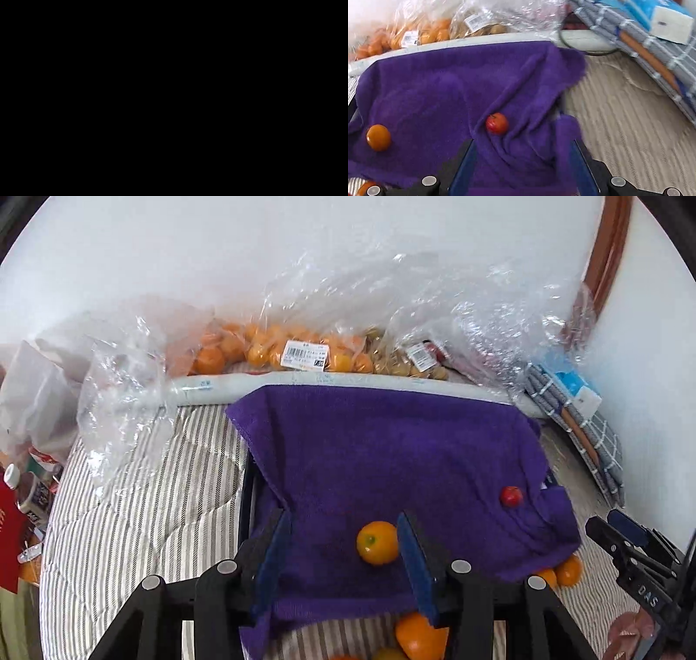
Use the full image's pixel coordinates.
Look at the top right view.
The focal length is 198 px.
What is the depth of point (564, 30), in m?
0.311
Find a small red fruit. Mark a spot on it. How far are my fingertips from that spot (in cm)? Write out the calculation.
Where the fingertips would meet: pixel (525, 146), depth ~ 12.9 cm
Small red fruit: pixel (496, 123), depth ~ 20.4 cm
Ahead = object depth - fingertip depth = 20.4 - 12.9 = 7.5 cm
Right of the fingertips ~ -2.9 cm
Down from the fingertips ~ -0.4 cm
Total distance = sqrt(ahead**2 + right**2 + down**2) = sqrt(7.5**2 + (-2.9)**2 + (-0.4)**2) = 8.1 cm
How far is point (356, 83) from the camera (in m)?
0.325
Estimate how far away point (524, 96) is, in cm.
24.2
